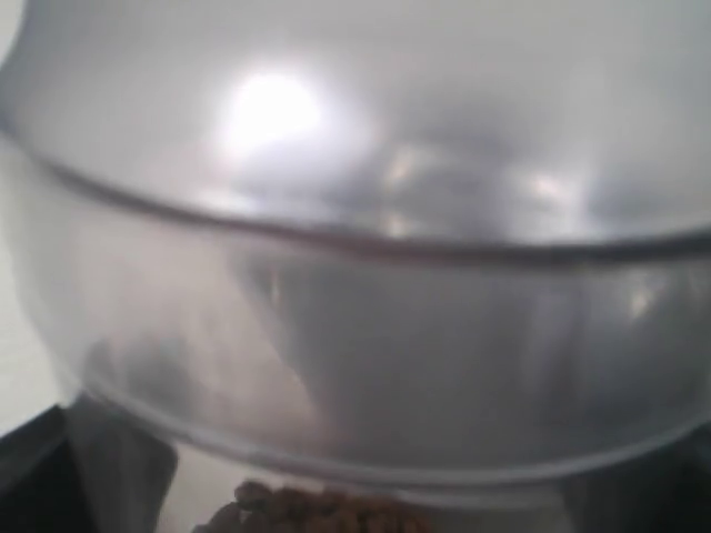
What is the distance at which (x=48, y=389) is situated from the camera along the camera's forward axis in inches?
7.94

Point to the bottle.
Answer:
[357, 278]
